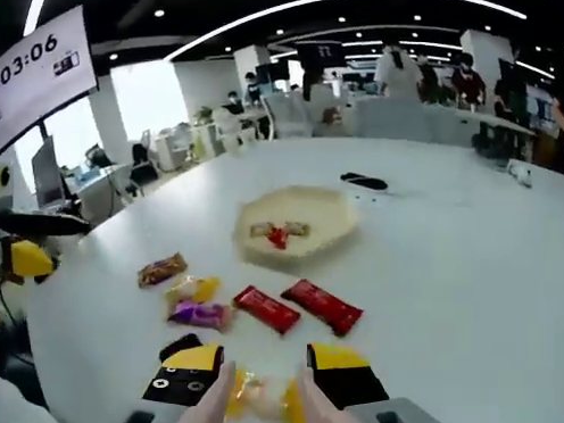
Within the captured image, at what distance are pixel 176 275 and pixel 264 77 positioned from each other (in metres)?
4.163

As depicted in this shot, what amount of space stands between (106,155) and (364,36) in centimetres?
661.7

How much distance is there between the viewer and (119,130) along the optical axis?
3989 mm

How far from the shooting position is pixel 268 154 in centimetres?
91.0

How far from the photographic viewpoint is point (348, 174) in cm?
55.5

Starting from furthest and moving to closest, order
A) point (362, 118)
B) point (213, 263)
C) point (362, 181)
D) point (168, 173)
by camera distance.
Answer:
point (168, 173) > point (362, 118) > point (362, 181) > point (213, 263)

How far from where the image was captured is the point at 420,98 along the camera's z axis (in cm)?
197.8

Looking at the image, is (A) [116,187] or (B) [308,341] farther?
(A) [116,187]

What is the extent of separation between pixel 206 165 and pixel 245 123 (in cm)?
296.0

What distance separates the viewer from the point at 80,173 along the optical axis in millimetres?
1908

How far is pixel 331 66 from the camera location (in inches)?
97.95

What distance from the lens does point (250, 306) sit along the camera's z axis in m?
0.253

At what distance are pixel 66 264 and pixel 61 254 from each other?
0.106 m

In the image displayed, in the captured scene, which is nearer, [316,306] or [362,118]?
[316,306]

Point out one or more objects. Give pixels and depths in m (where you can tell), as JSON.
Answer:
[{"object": "container", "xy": [339, 231]}, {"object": "yellow candy", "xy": [265, 398], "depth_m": 0.149}, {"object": "worktop", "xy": [489, 292]}]

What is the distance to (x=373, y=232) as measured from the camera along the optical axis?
0.360 metres

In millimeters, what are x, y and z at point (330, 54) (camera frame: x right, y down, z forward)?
(613, -1931, 2443)

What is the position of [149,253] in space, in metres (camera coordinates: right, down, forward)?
(-0.254, 0.076, 0.408)
